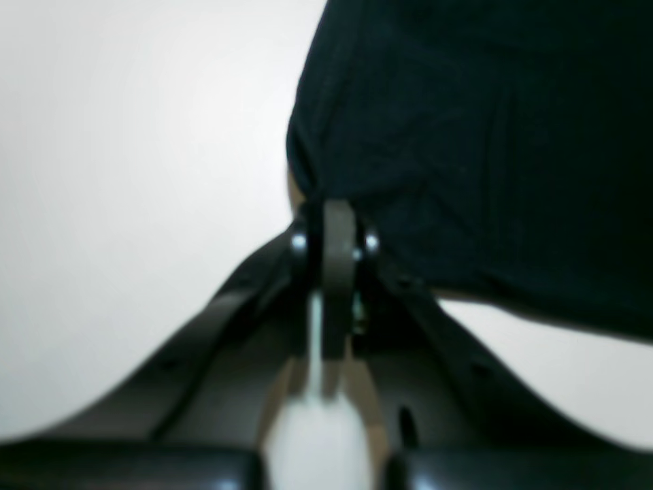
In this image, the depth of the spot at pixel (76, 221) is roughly 13.6 cm.
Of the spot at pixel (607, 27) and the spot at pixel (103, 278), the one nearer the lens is the spot at pixel (103, 278).
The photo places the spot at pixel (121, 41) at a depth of 16.0 cm.
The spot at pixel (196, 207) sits 13.5 cm from the camera.
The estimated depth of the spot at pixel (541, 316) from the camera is 13.5 cm.
